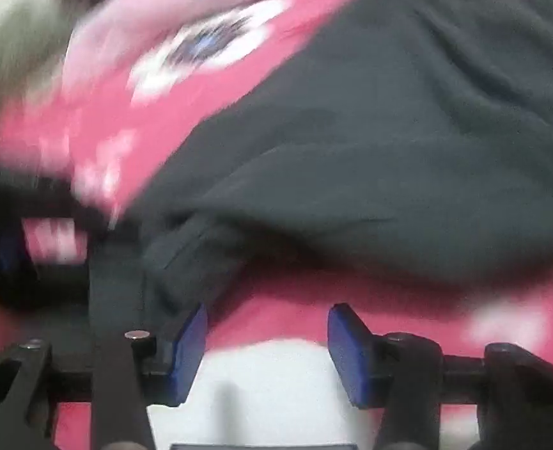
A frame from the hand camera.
From where the picture was taken, pixel (240, 88) is about forty-two centimetres away.
Going straight from pixel (156, 294) to pixel (316, 221) covers nine centimetres.
The direct distance between pixel (185, 72) and pixel (85, 134) works out to thirteen centimetres.
In camera coordinates, pixel (316, 221) has a depth of nineteen centimetres.
Of pixel (331, 91) and pixel (398, 360), nearest the camera position is pixel (398, 360).
Pixel (85, 134) lies at roughly fifty centimetres from the camera.
From where the picture was taken, pixel (185, 72) is about fifty-two centimetres away.
From the lens, pixel (156, 294) is about twenty-two centimetres away.
